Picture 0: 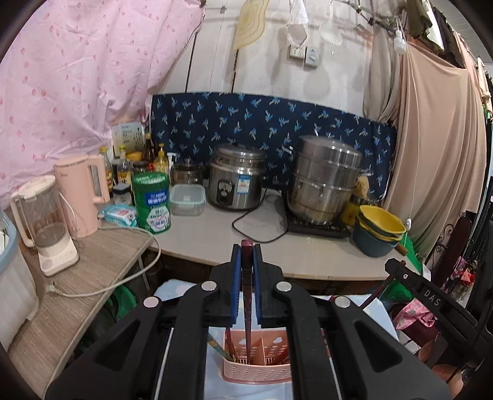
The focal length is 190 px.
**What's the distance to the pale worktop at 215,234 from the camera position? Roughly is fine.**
65 cm

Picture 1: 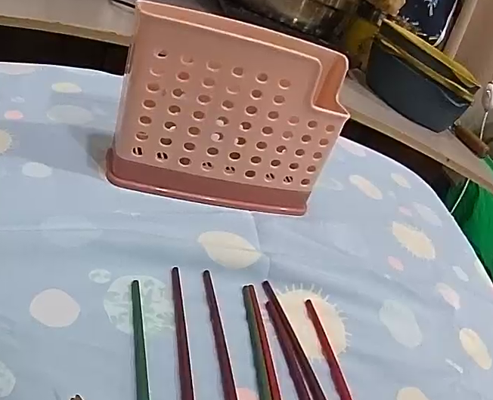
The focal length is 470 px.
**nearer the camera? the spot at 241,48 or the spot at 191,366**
The spot at 191,366

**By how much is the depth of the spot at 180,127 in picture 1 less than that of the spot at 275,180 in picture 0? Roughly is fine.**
71 cm

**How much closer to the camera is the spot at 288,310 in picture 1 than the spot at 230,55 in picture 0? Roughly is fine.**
54 cm

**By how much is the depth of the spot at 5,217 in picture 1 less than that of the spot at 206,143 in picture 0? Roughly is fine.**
72 cm

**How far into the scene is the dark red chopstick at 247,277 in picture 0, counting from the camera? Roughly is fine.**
12 cm

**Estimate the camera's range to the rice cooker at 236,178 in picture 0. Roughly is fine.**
74 cm

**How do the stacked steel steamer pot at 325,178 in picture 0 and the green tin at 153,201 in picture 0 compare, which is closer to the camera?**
The green tin

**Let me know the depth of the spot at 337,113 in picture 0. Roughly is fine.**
84 cm

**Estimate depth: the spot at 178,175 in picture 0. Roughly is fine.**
90 cm

